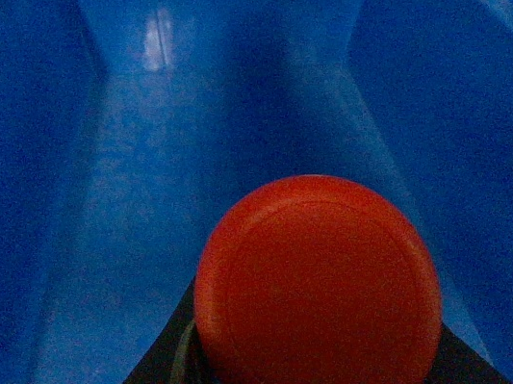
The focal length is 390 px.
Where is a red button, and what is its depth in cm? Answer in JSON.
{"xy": [319, 283], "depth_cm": 6.4}
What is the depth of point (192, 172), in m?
0.374
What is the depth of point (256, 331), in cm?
6.2
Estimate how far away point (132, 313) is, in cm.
28.5
